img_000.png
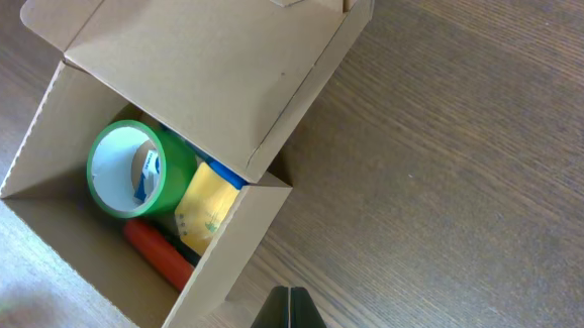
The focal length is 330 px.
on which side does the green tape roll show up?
Left.
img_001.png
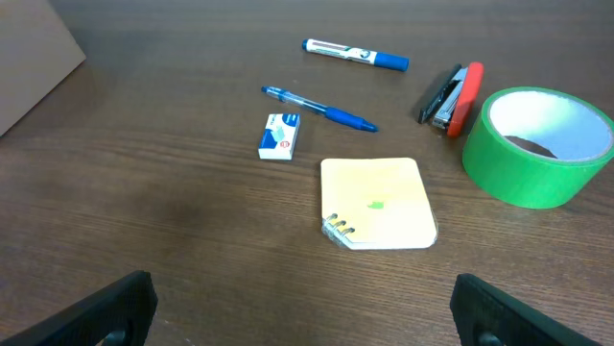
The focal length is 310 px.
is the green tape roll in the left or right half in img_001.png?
Right.
